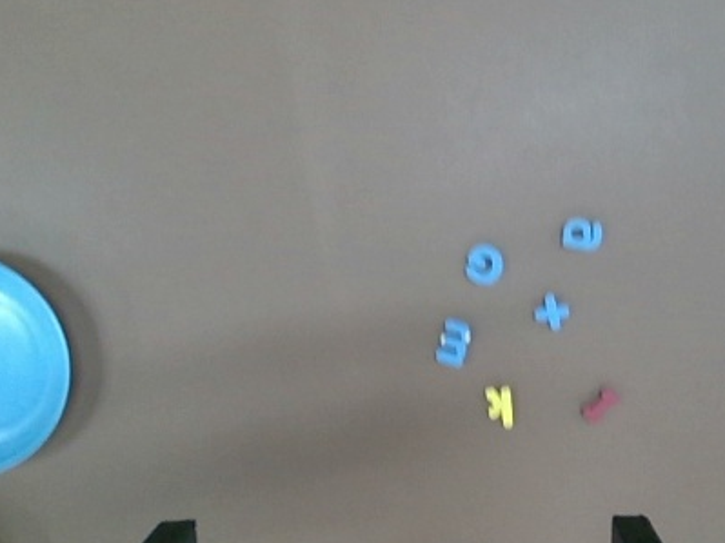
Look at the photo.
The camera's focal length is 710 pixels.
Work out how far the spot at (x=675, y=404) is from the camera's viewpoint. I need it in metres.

0.59 m

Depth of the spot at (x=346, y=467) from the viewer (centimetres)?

64 cm

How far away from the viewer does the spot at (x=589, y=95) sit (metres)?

0.58 m

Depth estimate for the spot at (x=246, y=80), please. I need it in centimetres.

62 cm

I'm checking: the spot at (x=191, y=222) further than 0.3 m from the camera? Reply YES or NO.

YES

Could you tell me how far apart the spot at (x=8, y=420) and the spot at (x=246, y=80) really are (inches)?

15 in

